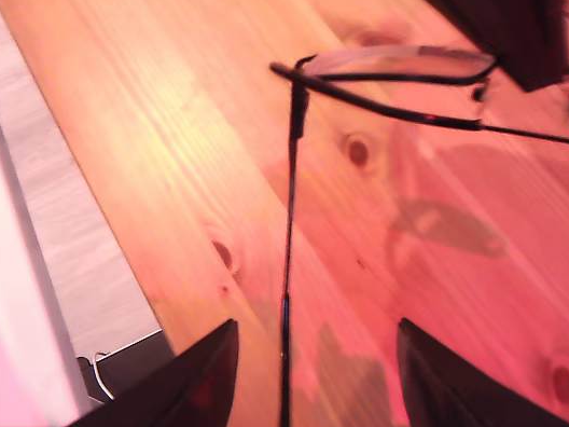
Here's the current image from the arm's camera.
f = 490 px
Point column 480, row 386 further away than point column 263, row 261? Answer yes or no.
no
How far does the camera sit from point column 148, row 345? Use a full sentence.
Seen from the camera, point column 148, row 345 lies at a depth of 24.3 cm.
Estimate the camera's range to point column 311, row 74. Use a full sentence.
The image puts point column 311, row 74 at a depth of 31.3 cm.
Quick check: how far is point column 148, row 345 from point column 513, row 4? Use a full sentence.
A straight line from point column 148, row 345 to point column 513, row 4 would be 21.0 cm long.
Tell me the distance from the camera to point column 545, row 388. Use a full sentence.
The estimated depth of point column 545, row 388 from the camera is 22.4 cm.
